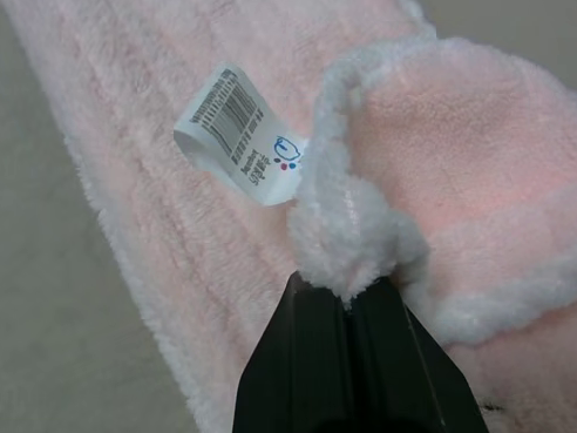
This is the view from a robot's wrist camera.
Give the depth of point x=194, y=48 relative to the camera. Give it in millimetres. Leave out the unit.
138
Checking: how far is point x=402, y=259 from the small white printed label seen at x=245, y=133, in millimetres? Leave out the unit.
40
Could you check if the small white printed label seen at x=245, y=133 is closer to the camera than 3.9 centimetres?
No
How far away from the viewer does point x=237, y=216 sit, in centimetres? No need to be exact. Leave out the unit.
11
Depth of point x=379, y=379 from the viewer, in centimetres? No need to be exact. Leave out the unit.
6
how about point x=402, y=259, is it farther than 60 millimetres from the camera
Yes
